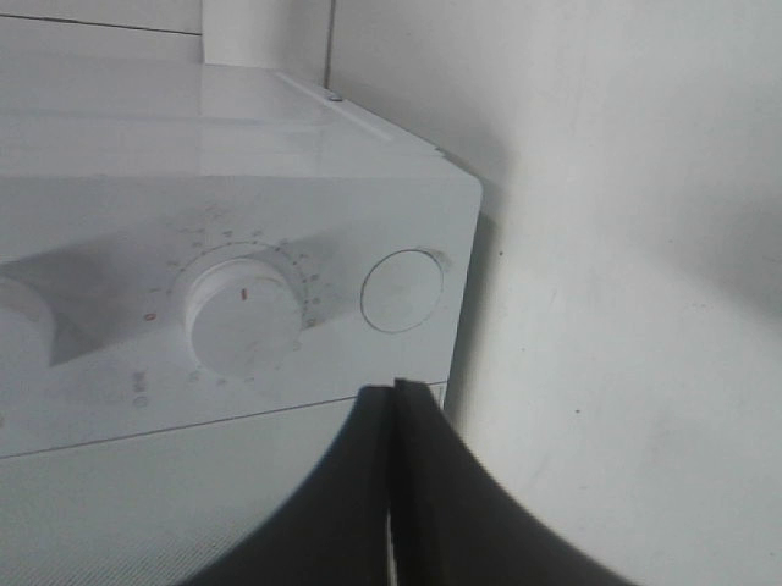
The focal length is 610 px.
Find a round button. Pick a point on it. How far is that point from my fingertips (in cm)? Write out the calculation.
Where the fingertips would meet: pixel (392, 427), depth: about 12.0 cm
Round button: pixel (403, 287), depth: about 23.8 cm
Forward = object depth - fingertip depth = 23.8 - 12.0 = 11.8 cm
Right of the fingertips: about 0.5 cm
Down from the fingertips: about -2.4 cm
Distance = sqrt(forward^2 + right^2 + down^2) = sqrt(11.8^2 + 0.5^2 + (-2.4)^2) = 12.1 cm
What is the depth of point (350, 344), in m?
0.239
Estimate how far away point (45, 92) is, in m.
0.277
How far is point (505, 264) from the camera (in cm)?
25.5
